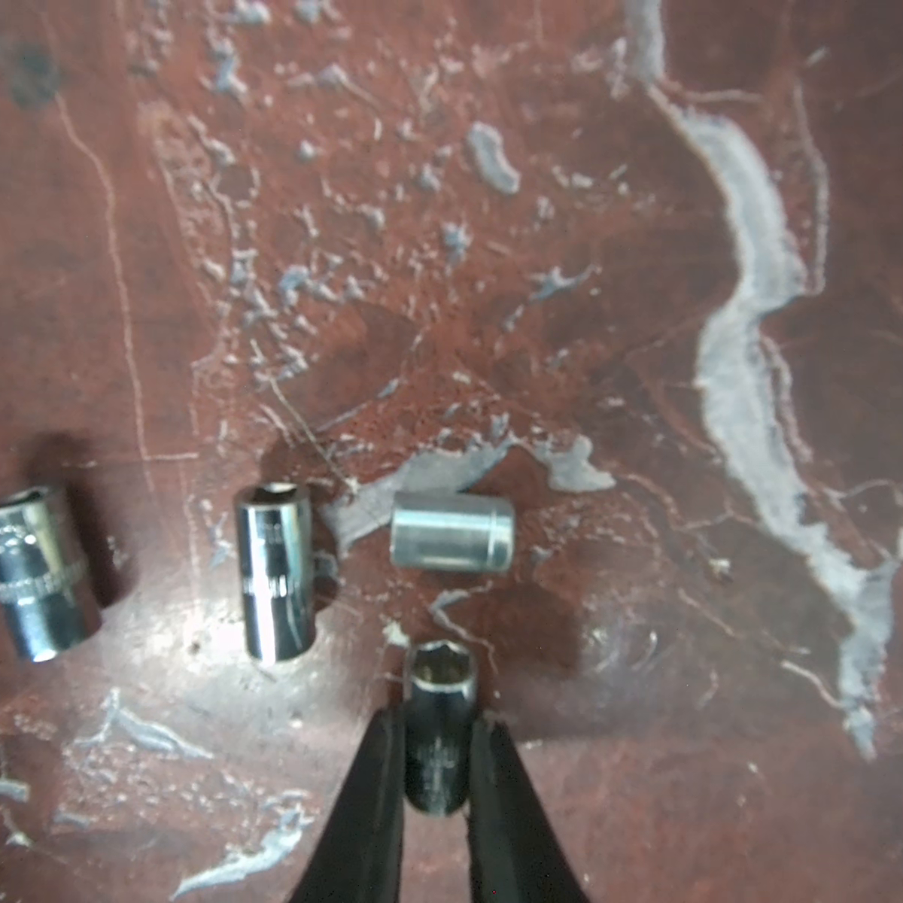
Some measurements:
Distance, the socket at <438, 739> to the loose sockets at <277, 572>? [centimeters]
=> 4
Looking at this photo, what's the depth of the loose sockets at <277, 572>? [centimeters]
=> 8
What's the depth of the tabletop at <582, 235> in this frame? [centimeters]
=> 8
